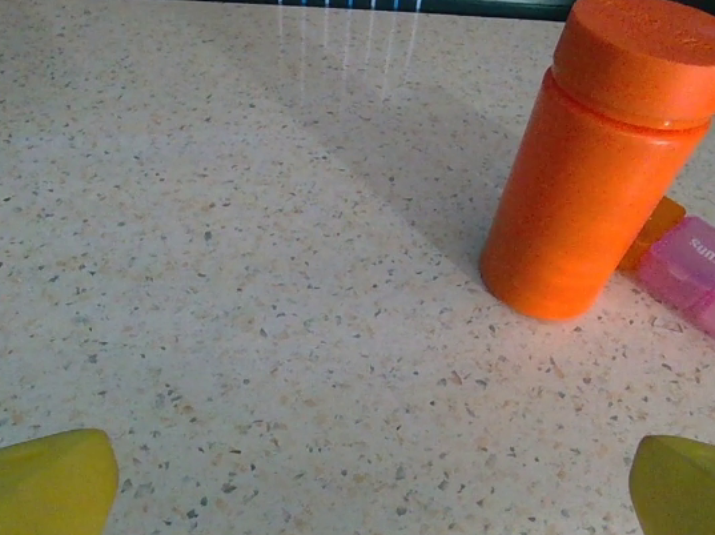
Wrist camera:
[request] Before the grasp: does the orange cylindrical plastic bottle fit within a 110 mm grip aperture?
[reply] Yes.
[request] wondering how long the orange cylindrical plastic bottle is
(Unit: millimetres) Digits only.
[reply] 116
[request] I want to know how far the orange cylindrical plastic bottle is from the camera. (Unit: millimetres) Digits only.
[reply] 135
